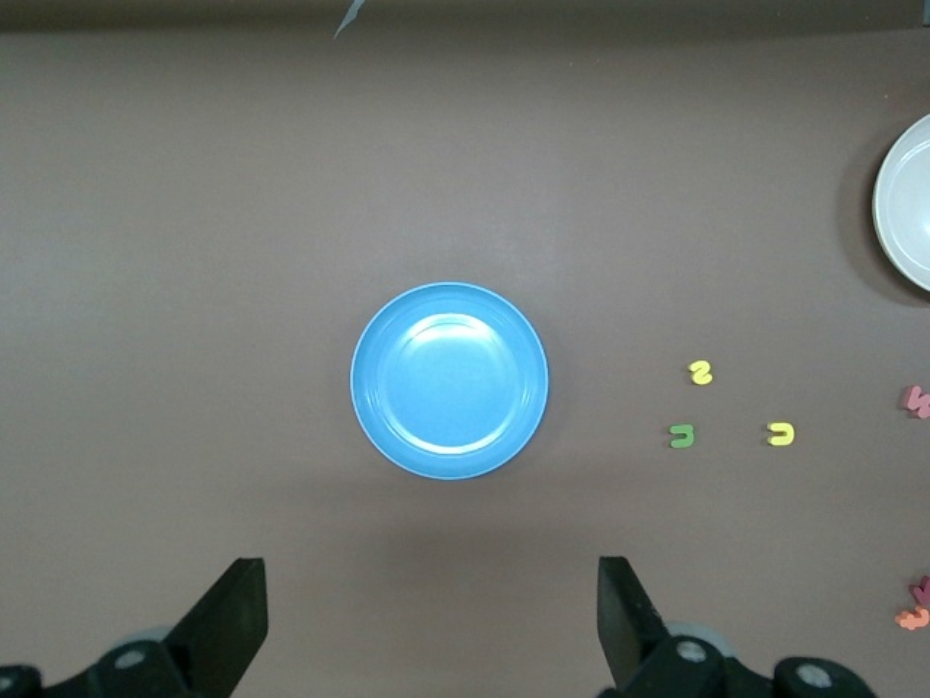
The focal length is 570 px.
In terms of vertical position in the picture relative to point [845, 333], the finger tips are further down.
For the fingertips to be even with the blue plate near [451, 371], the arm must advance 41.9 centimetres.
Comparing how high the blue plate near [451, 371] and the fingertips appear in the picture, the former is higher.
